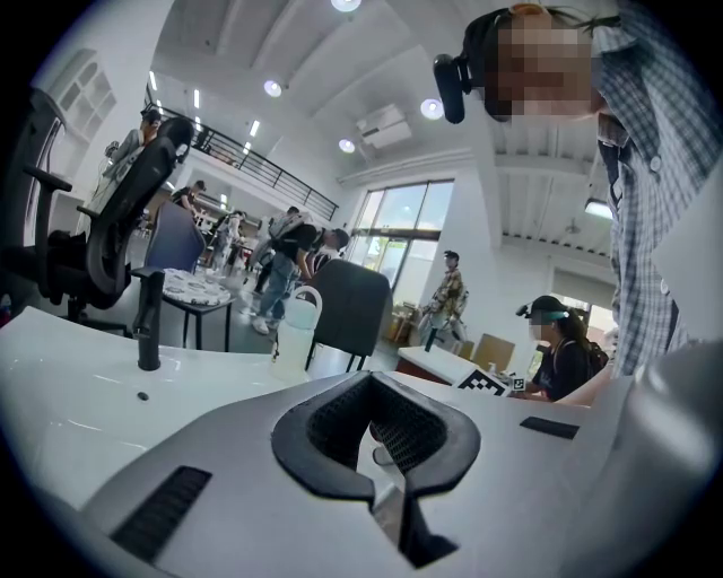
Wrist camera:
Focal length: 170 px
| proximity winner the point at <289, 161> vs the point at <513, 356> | point at <513, 356> |
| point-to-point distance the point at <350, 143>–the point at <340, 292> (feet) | 18.2 |
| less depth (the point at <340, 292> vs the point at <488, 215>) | point at <340, 292> |
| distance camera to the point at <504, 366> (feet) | 7.7 |
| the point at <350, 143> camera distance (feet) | 13.8 |
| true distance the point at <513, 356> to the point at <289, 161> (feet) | 24.2 |
